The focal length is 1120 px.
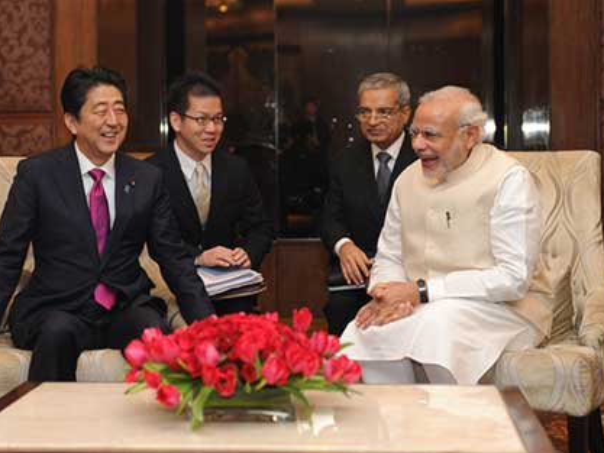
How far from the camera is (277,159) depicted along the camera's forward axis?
27.0 feet

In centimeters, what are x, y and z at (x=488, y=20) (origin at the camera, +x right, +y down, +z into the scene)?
(133, -147, 808)

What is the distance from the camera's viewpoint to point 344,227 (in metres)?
4.66

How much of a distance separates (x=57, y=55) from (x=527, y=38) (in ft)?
8.62

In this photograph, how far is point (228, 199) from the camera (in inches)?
180

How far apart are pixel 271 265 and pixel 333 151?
0.97m

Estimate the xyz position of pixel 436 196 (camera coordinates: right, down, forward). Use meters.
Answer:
(0.46, -0.11, 3.91)

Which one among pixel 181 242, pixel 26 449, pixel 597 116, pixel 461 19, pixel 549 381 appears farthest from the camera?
pixel 461 19

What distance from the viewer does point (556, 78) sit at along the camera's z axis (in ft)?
19.1

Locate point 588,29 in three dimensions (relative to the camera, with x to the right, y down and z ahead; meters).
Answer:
(1.45, -1.00, 5.79)

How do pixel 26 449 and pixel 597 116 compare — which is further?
pixel 597 116

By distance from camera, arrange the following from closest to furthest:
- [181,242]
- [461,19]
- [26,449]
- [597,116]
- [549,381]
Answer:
[26,449] < [549,381] < [181,242] < [597,116] < [461,19]

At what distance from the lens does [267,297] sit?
792 cm

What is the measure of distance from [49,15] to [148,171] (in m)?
2.12

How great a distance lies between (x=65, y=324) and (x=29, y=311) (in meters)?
0.29

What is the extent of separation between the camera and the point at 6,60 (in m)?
5.89

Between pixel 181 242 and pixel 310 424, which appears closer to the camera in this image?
pixel 310 424

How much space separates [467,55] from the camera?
8118 mm

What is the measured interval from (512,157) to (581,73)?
1674 mm

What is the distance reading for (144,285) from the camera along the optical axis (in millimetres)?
4083

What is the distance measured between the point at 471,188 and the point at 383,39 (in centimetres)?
449

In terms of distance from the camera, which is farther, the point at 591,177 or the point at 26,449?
the point at 591,177

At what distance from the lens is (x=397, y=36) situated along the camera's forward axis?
8.15m
